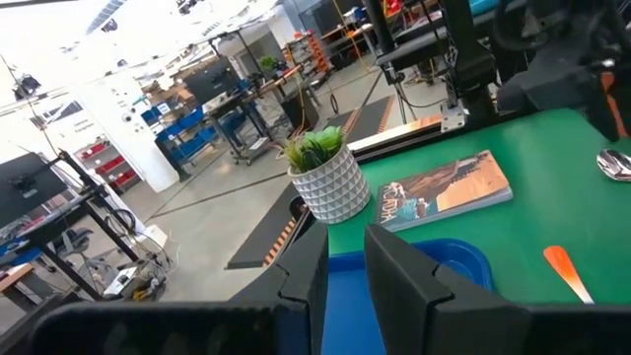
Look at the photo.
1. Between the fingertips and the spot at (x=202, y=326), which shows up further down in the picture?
The spot at (x=202, y=326) is further down in the picture.
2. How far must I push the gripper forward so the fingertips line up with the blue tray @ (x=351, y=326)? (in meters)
Around 0.30 meters to go.
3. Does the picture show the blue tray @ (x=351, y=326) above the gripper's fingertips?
No.
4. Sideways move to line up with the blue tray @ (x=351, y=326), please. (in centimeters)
Something like 4 centimeters right.
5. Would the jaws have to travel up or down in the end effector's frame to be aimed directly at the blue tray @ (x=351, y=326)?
Move the gripper down.
